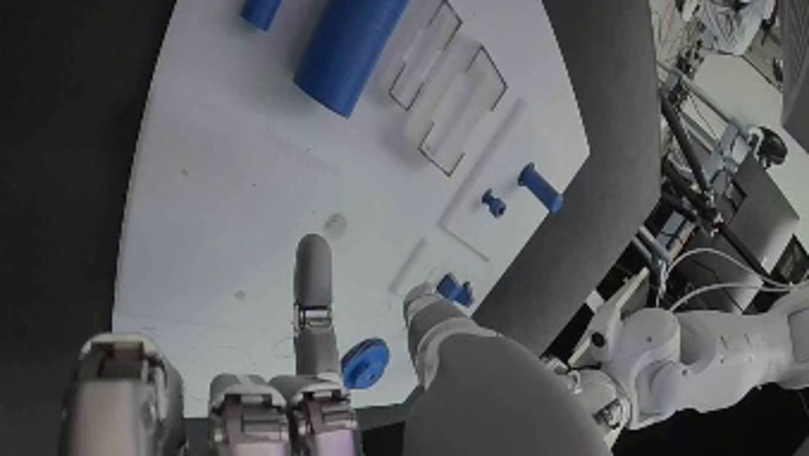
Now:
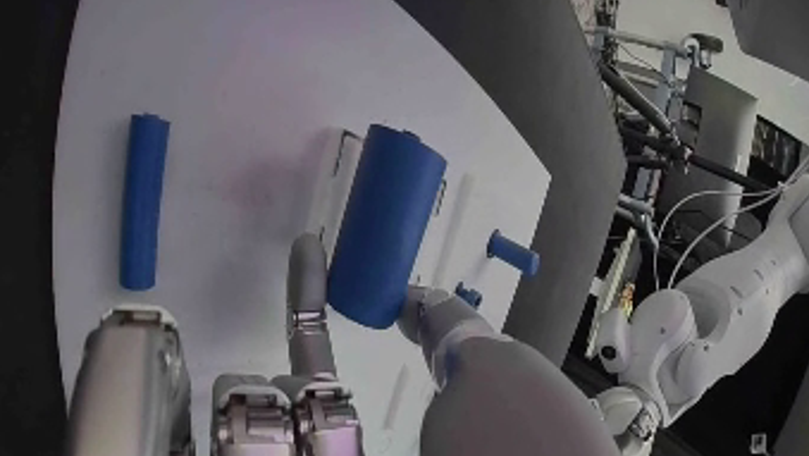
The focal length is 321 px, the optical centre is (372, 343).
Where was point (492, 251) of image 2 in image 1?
[524, 181]
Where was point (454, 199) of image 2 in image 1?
[504, 116]
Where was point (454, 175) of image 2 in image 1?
[510, 97]
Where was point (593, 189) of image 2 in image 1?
[623, 192]
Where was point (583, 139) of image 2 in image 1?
[627, 143]
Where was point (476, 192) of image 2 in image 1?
[525, 119]
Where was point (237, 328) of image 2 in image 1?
[310, 113]
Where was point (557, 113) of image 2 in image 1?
[611, 102]
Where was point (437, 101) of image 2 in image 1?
[517, 26]
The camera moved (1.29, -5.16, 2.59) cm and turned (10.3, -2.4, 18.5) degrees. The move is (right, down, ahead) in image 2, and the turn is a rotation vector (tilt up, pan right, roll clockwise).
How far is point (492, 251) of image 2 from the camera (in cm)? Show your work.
Match in image 1: (524, 181)
Lens distortion: too large to triangulate
Depth ≈ 25.2 cm
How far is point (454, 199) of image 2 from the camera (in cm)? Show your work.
Match in image 1: (504, 116)
Lens distortion: too large to triangulate
Depth ≈ 21.4 cm
